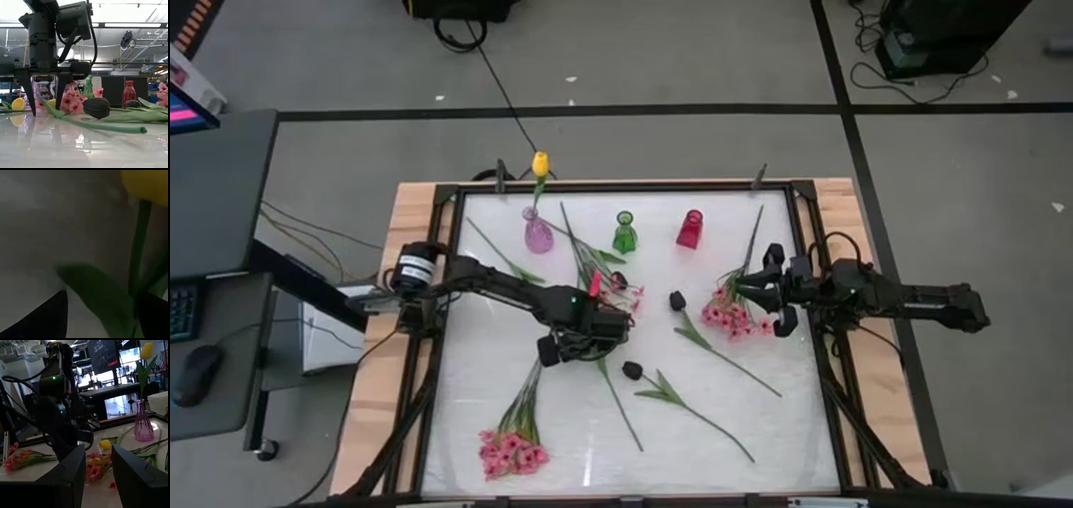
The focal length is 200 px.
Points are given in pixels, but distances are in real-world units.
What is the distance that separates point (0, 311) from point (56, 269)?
47mm

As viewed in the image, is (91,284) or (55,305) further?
(91,284)

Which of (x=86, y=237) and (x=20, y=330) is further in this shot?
(x=86, y=237)

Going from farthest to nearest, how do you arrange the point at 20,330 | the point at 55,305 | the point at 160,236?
the point at 160,236, the point at 55,305, the point at 20,330

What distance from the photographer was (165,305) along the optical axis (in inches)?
3.19

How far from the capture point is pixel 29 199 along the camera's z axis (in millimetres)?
94

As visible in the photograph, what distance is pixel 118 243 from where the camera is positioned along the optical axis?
105mm

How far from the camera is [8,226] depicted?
0.098 metres

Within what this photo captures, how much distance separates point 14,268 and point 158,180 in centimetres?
8.2

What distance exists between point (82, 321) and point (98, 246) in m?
0.052

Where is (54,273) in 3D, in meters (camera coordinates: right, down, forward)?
(-0.017, 0.011, 0.111)

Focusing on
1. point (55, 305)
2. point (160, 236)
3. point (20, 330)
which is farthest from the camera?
point (160, 236)

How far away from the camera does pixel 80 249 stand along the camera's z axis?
10.6 cm

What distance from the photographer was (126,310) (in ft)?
0.390

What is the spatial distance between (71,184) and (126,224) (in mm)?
34

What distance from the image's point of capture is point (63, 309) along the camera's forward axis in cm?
8.7

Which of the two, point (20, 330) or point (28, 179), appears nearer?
point (20, 330)

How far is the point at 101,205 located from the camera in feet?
0.319

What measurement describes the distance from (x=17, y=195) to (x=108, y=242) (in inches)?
1.97

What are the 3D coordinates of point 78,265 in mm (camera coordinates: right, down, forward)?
(-3, 6, 109)

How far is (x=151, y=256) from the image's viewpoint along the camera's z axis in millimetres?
107

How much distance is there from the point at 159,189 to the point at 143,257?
43 mm

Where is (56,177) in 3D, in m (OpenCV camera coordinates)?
(-0.012, -0.035, 0.091)
